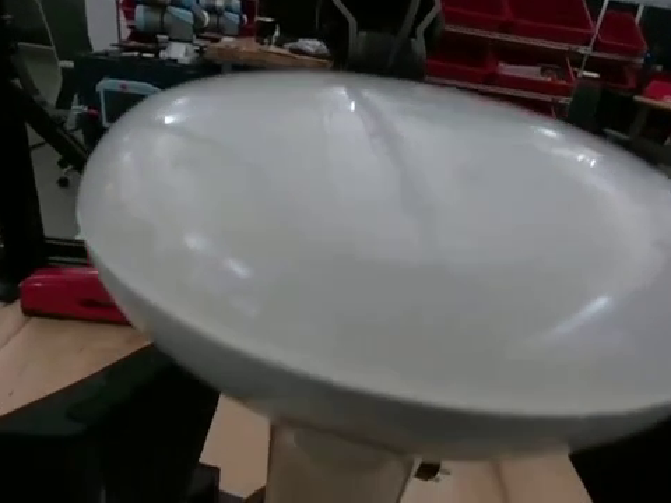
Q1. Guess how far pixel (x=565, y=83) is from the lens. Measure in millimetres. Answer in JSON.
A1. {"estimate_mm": 2426}

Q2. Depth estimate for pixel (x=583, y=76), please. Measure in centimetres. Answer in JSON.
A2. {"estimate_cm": 264}

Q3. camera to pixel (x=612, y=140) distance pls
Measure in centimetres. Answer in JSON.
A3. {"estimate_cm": 284}

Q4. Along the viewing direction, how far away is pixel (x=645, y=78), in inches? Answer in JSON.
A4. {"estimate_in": 112}

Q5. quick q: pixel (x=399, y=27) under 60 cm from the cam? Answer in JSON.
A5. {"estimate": true}

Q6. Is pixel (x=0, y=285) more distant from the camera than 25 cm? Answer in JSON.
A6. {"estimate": true}

